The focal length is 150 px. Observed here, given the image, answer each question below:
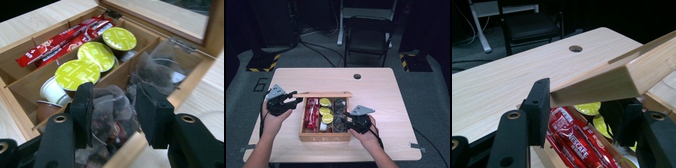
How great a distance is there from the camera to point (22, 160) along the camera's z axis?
0.194 ft

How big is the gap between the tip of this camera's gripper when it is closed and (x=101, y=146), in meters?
0.073

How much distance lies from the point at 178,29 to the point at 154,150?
16.8 cm

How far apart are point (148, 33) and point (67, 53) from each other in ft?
0.424

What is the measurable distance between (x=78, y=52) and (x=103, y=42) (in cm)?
5.0

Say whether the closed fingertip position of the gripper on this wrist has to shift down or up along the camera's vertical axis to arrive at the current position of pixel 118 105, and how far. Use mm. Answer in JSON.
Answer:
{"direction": "down", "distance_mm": 19}

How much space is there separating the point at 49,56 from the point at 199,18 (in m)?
0.200

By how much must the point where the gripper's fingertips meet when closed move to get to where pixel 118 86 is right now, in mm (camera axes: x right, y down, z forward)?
(8, -3, 105)

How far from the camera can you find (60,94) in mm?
190

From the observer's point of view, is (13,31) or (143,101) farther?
(13,31)

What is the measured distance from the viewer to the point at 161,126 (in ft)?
0.248

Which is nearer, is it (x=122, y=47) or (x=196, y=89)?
(x=122, y=47)

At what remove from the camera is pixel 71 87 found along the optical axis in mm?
161

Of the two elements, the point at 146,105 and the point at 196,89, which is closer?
the point at 146,105

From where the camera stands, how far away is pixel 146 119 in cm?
8.5

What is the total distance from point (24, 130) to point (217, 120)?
258 millimetres

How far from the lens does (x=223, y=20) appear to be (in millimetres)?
155

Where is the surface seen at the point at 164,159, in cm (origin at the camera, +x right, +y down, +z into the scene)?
(6.6, 9.5, 19.7)

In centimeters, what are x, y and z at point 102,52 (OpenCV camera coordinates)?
(-1.4, -4.6, 21.8)

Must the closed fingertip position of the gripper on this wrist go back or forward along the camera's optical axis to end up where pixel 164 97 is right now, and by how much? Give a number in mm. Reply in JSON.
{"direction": "back", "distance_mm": 32}

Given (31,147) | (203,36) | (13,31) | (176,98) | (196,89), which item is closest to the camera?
(31,147)

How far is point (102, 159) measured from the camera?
0.153 metres

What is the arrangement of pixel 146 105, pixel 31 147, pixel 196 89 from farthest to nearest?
pixel 196 89
pixel 146 105
pixel 31 147

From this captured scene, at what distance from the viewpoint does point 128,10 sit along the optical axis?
0.255 m

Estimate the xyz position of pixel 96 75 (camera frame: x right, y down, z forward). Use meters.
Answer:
(-0.018, -0.009, 0.174)

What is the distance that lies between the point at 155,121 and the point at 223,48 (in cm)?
16.7

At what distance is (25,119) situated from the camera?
0.143 m
